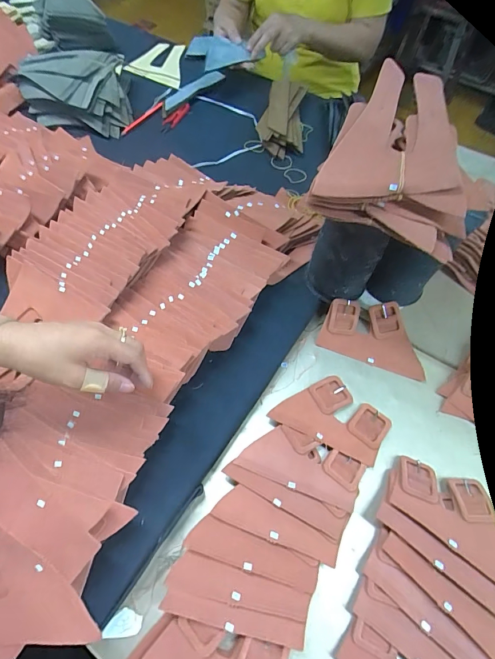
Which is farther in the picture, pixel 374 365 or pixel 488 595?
pixel 374 365

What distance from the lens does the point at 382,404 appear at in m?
0.519

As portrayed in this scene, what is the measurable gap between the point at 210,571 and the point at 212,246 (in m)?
0.405

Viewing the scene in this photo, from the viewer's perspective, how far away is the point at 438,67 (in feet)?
6.801

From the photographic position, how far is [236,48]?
78.1 centimetres

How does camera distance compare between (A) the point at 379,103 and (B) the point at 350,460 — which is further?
(B) the point at 350,460

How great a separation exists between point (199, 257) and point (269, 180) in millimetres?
276

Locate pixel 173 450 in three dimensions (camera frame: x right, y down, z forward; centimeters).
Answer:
(-8.9, 14.6, 44.2)

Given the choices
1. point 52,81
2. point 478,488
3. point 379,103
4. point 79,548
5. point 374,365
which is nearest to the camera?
point 79,548

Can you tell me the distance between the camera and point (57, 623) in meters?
0.347

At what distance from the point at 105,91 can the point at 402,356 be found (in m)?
0.766

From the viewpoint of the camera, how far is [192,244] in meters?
0.537

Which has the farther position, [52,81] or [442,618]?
[52,81]

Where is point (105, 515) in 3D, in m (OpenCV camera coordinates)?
(-0.144, 0.188, 0.370)

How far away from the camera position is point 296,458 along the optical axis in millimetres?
454

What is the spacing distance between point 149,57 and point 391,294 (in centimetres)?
83.5

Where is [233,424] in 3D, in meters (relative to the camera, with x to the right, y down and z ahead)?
(-0.019, 0.126, 0.486)

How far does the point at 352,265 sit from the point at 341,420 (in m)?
0.211

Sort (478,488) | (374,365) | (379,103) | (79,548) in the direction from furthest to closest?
(374,365) > (478,488) > (379,103) > (79,548)

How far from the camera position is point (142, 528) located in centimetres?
39.9

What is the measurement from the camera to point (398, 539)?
41.1 centimetres

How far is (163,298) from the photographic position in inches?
19.29

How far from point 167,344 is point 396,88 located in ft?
1.285
